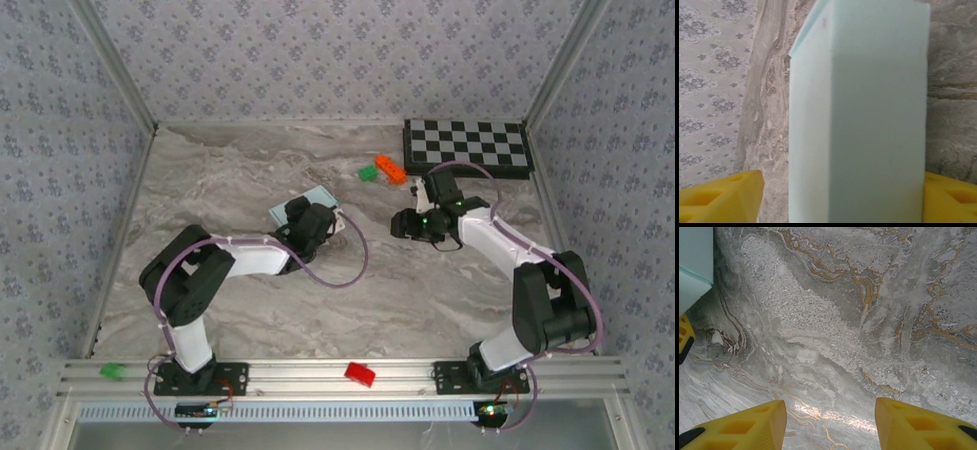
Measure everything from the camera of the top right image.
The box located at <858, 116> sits 0.045m from the gripper's fingertips.
